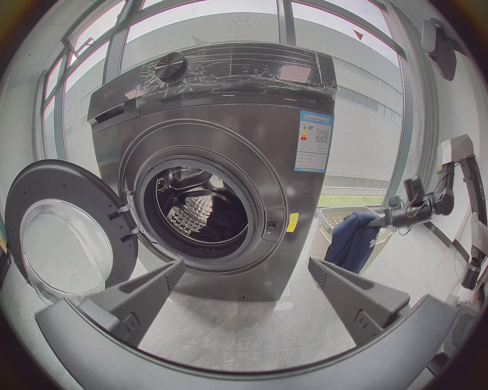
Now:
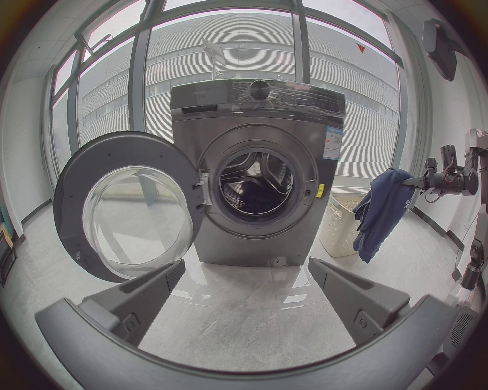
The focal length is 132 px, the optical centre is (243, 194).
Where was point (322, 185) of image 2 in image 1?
[294, 215]
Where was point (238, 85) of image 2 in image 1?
[146, 70]
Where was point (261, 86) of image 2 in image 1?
[171, 62]
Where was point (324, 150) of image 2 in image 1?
[297, 155]
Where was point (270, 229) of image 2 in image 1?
[224, 267]
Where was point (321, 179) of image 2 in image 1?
[292, 205]
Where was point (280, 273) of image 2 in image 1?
[248, 310]
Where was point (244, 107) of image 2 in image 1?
[151, 99]
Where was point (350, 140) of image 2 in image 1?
[350, 139]
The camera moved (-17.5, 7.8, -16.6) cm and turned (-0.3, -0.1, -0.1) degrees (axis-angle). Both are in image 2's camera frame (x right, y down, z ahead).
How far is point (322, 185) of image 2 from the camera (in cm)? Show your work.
Same point in image 1: (294, 215)
Lens distortion: too large to triangulate
Depth: about 44.9 cm
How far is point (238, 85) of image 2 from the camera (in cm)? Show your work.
Same point in image 1: (146, 70)
Lens distortion: too large to triangulate
Depth: about 32.5 cm
